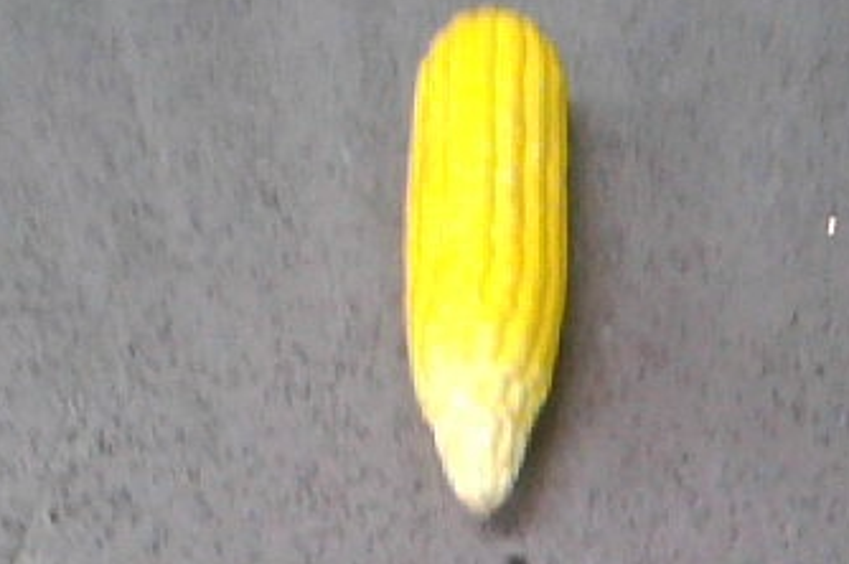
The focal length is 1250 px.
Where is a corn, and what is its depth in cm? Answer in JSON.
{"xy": [484, 232], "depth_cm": 34.3}
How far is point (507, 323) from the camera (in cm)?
32.7
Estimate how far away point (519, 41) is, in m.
0.396
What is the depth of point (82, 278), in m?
0.393
